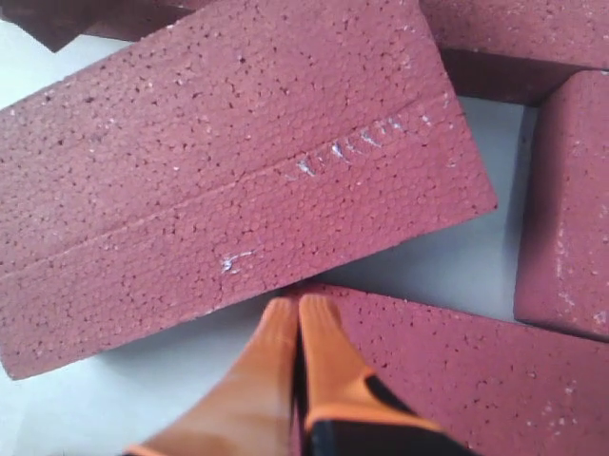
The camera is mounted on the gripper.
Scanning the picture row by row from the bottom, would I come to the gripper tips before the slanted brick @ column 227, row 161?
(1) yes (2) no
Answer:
1
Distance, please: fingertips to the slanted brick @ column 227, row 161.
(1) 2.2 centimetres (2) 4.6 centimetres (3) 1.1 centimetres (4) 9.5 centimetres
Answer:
4
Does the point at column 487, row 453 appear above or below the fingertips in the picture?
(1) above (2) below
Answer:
2
